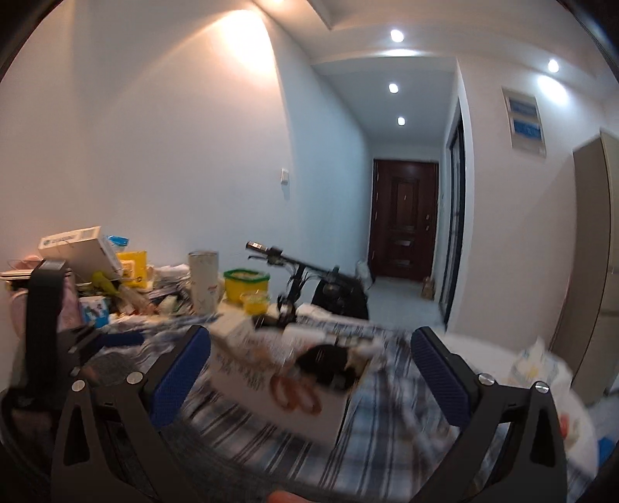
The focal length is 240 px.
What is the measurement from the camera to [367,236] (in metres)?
4.131

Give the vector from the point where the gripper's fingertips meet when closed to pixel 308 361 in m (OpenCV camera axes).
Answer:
(0.000, 0.081, 0.124)

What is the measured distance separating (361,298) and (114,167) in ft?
4.384

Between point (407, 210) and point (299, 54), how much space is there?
123.09 inches

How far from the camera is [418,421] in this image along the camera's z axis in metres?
0.246

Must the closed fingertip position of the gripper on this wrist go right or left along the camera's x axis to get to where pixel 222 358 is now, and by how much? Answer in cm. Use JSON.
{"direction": "left", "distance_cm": 11.5}

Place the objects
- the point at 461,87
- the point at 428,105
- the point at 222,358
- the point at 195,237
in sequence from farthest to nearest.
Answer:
the point at 428,105, the point at 461,87, the point at 195,237, the point at 222,358

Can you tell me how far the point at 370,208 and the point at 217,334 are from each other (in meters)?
4.065

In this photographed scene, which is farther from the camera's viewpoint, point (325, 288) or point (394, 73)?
point (394, 73)

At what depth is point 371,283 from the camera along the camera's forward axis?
374.1cm

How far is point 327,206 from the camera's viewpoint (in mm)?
2277

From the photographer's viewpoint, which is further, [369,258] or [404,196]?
[369,258]

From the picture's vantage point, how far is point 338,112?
2247mm

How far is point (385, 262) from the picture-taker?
410.1 centimetres

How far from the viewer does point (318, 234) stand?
84.76 inches

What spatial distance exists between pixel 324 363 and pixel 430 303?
10.588ft

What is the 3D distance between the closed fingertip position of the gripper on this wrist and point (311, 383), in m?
0.127

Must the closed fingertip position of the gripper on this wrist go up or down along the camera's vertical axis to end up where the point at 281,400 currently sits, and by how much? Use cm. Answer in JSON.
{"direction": "down", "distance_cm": 12.6}

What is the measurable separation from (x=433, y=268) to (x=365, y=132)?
8.285 ft

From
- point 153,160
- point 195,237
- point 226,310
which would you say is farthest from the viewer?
point 195,237

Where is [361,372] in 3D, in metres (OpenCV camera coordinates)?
(0.063, 0.133, 0.254)

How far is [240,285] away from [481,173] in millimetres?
1544

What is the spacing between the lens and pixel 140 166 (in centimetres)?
66.3

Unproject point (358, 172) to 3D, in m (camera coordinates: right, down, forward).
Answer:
(0.719, -1.226, 3.172)

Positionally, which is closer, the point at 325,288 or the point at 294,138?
the point at 325,288

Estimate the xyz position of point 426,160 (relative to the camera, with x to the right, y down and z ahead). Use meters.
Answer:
(2.048, -1.702, 3.518)

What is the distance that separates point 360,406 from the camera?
0.986 feet
